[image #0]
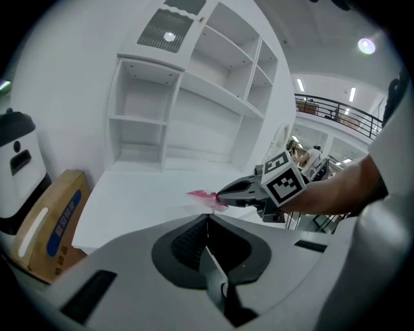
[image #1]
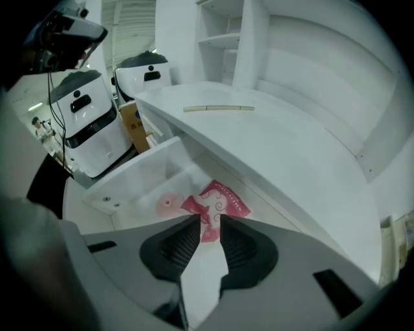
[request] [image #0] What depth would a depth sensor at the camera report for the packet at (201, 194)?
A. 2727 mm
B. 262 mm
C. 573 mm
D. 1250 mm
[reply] B. 262 mm
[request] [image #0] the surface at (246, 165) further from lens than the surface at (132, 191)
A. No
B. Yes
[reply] B. Yes
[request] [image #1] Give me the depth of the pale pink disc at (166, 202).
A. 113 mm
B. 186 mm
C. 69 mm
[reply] B. 186 mm
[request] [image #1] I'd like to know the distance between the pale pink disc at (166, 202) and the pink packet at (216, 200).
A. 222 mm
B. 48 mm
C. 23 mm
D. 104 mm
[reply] D. 104 mm
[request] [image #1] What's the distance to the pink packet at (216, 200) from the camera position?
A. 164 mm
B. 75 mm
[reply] A. 164 mm
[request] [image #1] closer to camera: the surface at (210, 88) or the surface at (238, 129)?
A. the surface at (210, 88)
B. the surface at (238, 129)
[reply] B. the surface at (238, 129)
